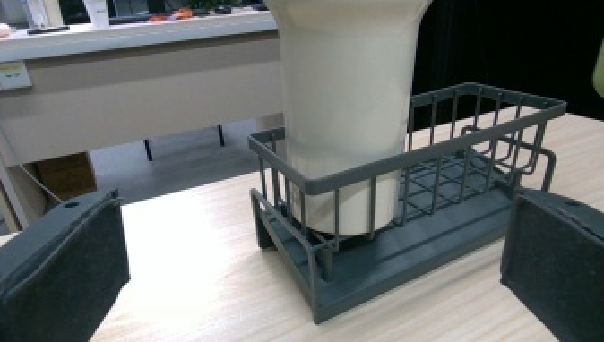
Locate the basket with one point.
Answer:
(441, 217)

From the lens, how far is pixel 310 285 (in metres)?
0.239

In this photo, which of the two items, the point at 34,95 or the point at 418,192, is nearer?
the point at 418,192

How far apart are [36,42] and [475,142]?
1377 millimetres

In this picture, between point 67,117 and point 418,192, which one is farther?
point 67,117

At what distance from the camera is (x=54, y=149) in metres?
1.330

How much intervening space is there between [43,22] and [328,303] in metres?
1.608

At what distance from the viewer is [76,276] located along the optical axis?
0.229 ft

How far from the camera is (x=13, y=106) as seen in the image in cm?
121.5

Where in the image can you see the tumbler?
(343, 72)

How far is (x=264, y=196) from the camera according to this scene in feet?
0.949

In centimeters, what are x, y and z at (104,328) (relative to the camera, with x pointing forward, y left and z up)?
(24.7, 13.0, -10.4)

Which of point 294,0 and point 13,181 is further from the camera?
point 13,181

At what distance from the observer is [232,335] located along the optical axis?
0.241 meters

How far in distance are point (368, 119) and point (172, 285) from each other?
18.7 cm

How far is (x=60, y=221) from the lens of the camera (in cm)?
7.2

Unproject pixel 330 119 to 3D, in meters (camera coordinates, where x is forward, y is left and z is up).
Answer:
(0.219, -0.016, 0.029)

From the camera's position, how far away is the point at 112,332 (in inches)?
9.64

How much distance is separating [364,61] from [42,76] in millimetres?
1366
